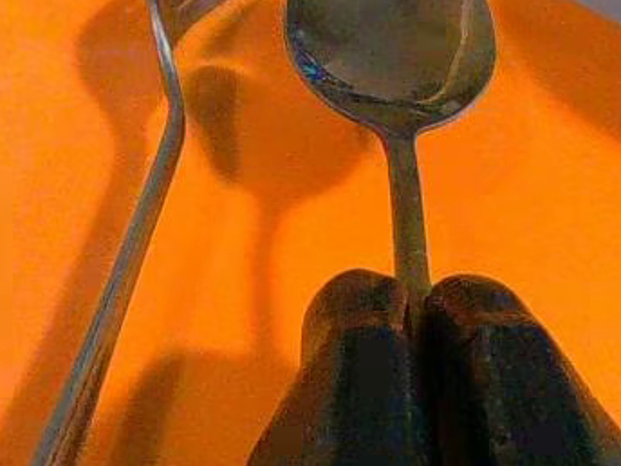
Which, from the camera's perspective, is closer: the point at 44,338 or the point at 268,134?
the point at 44,338

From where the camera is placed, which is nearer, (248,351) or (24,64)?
(248,351)

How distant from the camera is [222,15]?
16.4 cm

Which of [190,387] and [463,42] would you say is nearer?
[190,387]

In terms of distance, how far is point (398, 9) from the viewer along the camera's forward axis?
5.56 inches

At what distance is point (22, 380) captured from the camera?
11.5 cm

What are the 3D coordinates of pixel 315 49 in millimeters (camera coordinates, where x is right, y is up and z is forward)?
(1, 35, 141)

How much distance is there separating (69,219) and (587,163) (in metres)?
0.103

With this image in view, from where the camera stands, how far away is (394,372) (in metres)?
0.072

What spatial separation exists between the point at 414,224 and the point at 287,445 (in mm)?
65

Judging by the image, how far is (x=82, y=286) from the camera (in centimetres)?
12.5

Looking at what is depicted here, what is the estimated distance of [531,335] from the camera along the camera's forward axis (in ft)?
0.246

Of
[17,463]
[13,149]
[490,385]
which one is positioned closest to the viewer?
[490,385]

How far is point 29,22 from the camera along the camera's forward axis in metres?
0.156

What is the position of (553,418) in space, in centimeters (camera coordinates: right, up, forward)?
(2.2, -1.7, 6.5)

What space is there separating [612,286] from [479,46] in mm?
52

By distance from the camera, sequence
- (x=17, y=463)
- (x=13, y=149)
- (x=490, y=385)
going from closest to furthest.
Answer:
(x=490, y=385) → (x=17, y=463) → (x=13, y=149)

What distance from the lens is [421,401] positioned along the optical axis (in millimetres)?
72

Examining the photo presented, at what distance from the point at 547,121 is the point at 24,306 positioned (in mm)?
109

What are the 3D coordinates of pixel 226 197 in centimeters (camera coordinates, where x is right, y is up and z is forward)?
(-1.5, 0.7, 13.8)

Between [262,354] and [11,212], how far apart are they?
0.168ft

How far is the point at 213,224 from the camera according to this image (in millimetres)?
135
